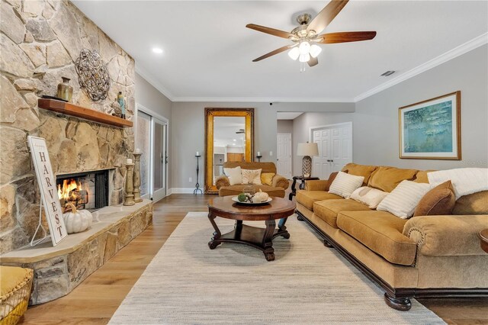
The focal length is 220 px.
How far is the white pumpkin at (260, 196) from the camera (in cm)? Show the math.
Opposite edges: (251, 198), (269, 198)
Actual size ≈ 19.9 cm
Size in the image = 269 − 251 = 18 px
Depth = focal length × actual size ÷ size in the image = 220 × 19.9 ÷ 18 = 243.2 cm
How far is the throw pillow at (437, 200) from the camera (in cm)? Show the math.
Opposite edges: (416, 206), (454, 206)
Actual size ≈ 29.1 cm
Size in the image = 454 − 416 = 38 px
Depth = focal length × actual size ÷ size in the image = 220 × 29.1 ÷ 38 = 168.5 cm
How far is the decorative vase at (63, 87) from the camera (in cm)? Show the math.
Opposite edges: (64, 76), (64, 101)
Actual size ≈ 22.7 cm
Size in the image = 101 − 76 = 25 px
Depth = focal length × actual size ÷ size in the image = 220 × 22.7 ÷ 25 = 199.8 cm
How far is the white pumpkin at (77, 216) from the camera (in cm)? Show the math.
Opposite edges: (71, 202), (71, 234)
Actual size ≈ 27.5 cm
Size in the image = 234 − 202 = 32 px
Depth = focal length × actual size ÷ size in the image = 220 × 27.5 ÷ 32 = 189.1 cm
